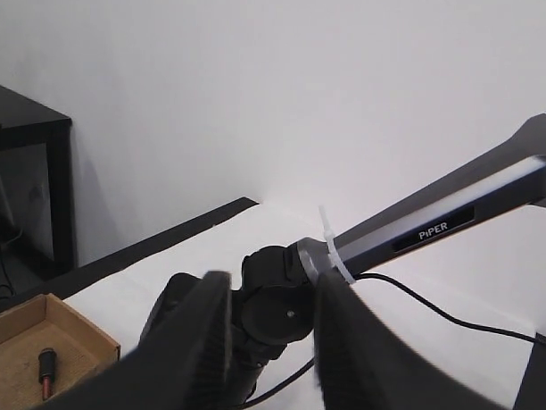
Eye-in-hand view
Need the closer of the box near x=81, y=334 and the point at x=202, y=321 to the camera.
The point at x=202, y=321
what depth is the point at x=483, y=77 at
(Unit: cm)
~67.3 centimetres
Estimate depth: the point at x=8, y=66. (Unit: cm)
~157.0 centimetres
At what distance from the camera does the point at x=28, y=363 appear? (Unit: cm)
~55.7 centimetres
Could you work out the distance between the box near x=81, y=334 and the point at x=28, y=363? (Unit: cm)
~6.6 centimetres
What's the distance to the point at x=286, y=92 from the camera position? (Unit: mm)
~890 millimetres
